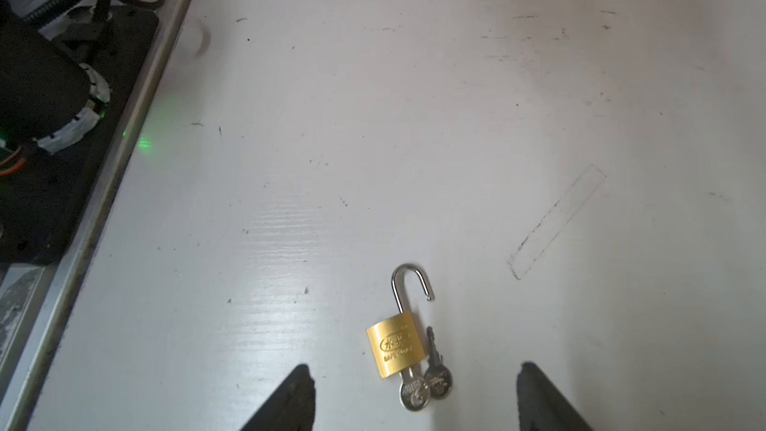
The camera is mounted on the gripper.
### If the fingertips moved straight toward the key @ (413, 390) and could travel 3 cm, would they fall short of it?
Yes.

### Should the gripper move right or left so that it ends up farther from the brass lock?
Right.

